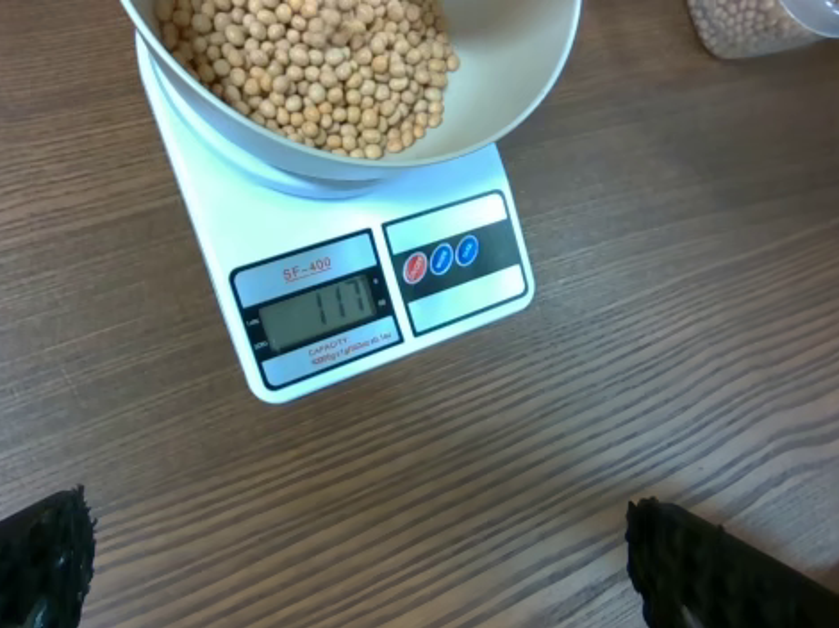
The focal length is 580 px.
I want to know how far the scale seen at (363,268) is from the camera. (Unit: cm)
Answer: 26.4 cm.
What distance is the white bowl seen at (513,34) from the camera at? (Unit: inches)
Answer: 9.2 in.
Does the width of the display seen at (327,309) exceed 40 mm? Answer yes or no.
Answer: No.
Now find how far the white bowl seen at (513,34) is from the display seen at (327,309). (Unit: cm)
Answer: 13.8 cm.
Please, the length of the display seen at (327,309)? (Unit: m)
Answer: 0.051 m.
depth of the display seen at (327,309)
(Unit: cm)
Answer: 26.1 cm.
